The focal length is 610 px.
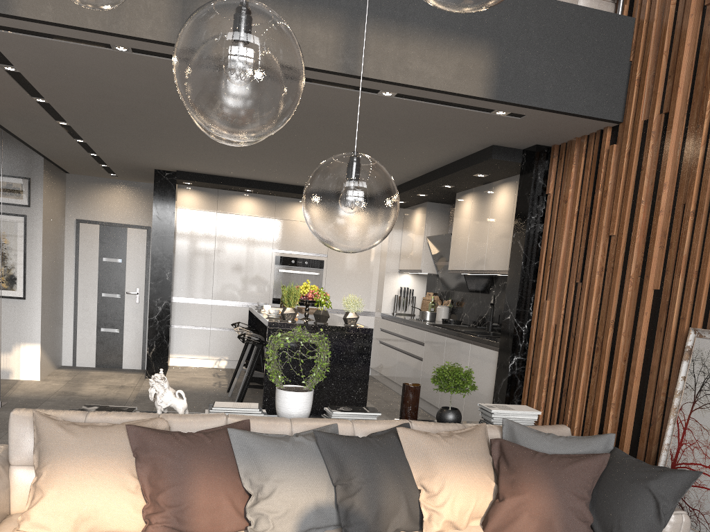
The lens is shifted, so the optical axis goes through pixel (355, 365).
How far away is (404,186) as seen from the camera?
260 inches

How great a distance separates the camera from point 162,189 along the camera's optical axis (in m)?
7.24

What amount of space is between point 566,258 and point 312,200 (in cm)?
324

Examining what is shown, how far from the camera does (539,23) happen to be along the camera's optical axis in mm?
3508

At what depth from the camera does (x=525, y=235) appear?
4.54 m

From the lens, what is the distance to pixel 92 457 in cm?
258

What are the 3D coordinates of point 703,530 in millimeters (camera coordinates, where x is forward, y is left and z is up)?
(2858, -1641, -780)

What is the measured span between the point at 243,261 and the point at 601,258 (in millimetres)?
5105

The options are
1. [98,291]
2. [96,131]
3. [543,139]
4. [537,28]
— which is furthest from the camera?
[98,291]

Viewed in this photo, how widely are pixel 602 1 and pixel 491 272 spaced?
2302 millimetres

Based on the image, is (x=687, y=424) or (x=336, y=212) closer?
(x=336, y=212)

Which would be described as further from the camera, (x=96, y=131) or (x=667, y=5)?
(x=96, y=131)

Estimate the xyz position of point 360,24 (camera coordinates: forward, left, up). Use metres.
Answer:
(3.27, -0.03, 1.84)

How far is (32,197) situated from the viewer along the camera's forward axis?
711 centimetres

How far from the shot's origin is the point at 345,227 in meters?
1.40

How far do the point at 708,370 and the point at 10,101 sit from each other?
5.02 meters

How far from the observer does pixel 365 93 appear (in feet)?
11.9

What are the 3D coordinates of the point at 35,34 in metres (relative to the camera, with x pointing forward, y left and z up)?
(3.14, 1.65, 1.71)

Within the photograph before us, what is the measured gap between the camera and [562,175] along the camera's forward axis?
4.35 metres

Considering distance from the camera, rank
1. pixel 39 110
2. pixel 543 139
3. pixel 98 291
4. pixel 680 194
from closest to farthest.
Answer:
pixel 680 194, pixel 543 139, pixel 39 110, pixel 98 291

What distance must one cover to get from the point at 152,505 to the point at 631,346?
2765 millimetres

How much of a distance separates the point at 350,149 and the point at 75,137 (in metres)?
2.68

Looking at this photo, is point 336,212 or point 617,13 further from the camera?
point 617,13
